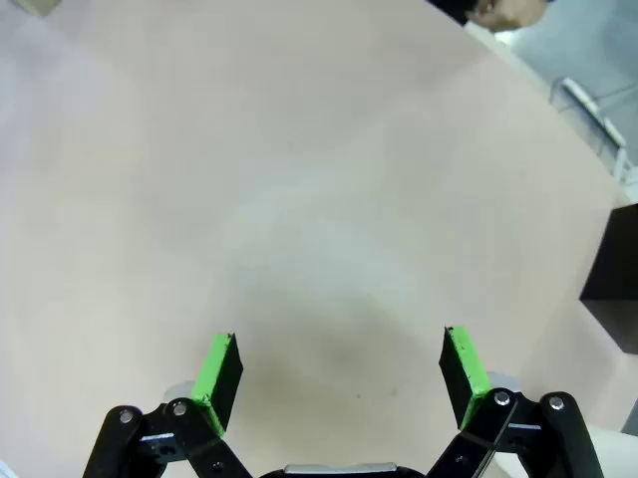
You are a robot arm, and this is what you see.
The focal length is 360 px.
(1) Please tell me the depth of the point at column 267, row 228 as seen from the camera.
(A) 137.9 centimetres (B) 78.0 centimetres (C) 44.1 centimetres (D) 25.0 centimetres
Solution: D
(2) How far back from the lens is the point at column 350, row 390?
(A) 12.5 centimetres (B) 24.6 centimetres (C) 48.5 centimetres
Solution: B
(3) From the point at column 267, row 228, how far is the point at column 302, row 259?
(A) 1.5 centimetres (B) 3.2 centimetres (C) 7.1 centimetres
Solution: B
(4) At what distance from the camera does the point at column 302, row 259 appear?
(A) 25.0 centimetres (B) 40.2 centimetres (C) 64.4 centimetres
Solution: A
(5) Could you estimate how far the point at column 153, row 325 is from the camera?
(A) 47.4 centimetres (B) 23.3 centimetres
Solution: B
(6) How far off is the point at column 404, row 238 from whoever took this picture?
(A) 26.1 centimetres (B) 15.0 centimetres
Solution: A
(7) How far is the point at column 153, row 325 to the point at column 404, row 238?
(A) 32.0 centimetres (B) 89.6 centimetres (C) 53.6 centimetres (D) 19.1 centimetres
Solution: D
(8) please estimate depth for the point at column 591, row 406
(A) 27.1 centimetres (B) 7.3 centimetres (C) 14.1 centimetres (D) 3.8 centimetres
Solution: A
